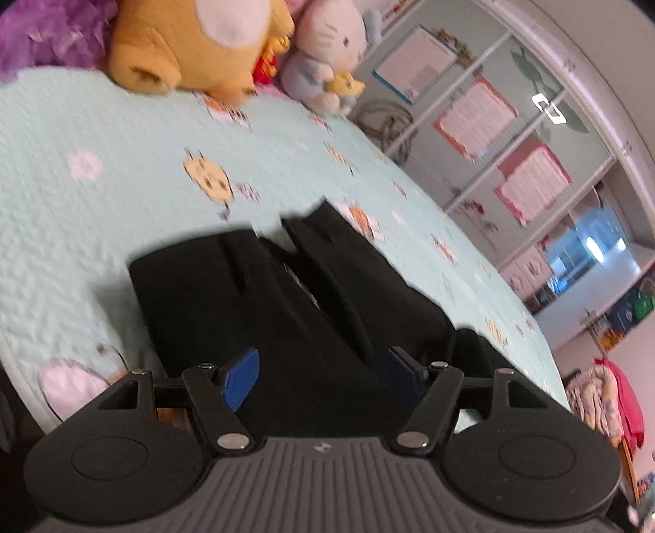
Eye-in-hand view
Of the white cat seen at (x=328, y=53) and the spot at (x=478, y=170), which lies nearer to the camera?
=> white cat seen at (x=328, y=53)
Could you estimate how far the pale mint bedspread seen at (x=123, y=205) is from the camera (centimetres)? Roughly is fine. Leave out the unit.
=> 27
The spot at (x=432, y=292) — depth (centimetres)? Roughly is fine. Leave out the unit.
=> 63
Is the spot at (x=549, y=113) nearer than 100 centimetres to the camera or not? Write 1 for yes and 0 for no.
=> 0
